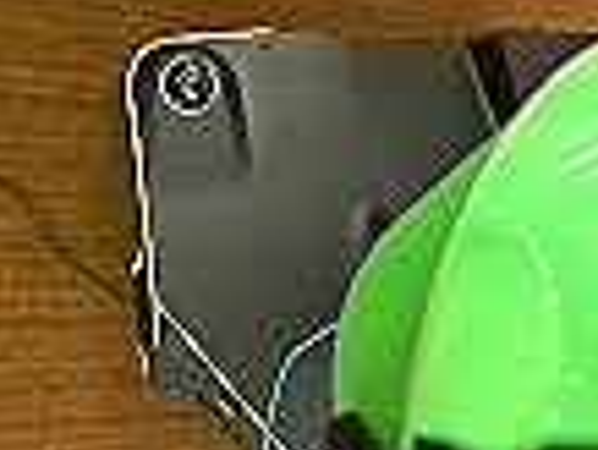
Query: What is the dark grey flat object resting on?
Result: The brown tabletop
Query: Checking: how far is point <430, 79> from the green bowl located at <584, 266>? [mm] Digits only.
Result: 440
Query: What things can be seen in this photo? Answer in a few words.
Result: A green rounded object, a dark grey flat object, thin cords, a brown surface
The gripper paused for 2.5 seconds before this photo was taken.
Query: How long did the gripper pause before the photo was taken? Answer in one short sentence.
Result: The gripper paused for 2.5 seconds.
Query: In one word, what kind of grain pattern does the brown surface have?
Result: Wood
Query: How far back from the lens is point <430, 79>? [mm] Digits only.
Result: 598
